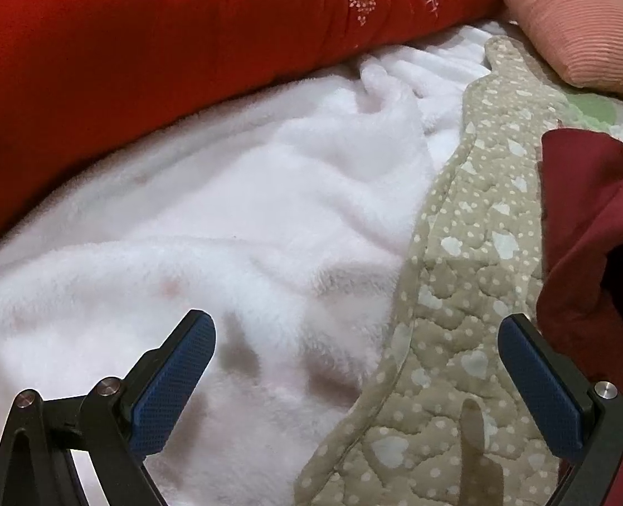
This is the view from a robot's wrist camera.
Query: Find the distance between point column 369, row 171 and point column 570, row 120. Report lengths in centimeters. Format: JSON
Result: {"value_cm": 22.1}
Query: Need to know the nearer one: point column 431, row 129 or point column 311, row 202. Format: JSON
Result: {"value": "point column 311, row 202"}
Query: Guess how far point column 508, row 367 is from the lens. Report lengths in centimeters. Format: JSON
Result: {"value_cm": 9.3}
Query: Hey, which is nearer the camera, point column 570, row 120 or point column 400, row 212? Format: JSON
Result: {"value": "point column 400, row 212"}
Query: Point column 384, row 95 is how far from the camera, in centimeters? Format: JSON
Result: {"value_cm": 20.5}
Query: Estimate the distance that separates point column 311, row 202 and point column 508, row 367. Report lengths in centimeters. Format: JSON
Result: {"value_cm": 12.7}
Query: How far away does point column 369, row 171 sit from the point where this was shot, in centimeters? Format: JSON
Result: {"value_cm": 18.7}
